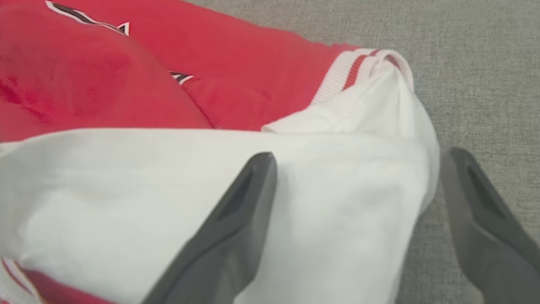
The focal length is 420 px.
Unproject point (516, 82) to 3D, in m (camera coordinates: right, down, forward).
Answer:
(0.103, -0.029, 0.157)

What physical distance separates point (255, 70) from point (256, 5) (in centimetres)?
5.8

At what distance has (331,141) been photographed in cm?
10.7

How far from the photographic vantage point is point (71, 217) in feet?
0.427

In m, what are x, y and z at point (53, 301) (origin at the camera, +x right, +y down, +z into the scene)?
(-0.070, 0.049, 0.155)

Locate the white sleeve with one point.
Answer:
[194,210]

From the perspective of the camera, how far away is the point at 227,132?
12.9 centimetres

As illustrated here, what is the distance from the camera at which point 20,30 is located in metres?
0.209

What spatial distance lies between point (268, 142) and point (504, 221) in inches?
2.58

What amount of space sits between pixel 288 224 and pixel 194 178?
0.035 meters

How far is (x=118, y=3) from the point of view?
27.7 cm

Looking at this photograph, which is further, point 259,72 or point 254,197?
point 259,72

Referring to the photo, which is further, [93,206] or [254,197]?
[93,206]

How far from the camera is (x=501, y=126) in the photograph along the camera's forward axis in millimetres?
152

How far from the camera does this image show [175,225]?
0.393ft

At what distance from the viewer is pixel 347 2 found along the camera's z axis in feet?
0.701

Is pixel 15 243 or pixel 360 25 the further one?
pixel 360 25

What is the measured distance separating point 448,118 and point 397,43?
49mm
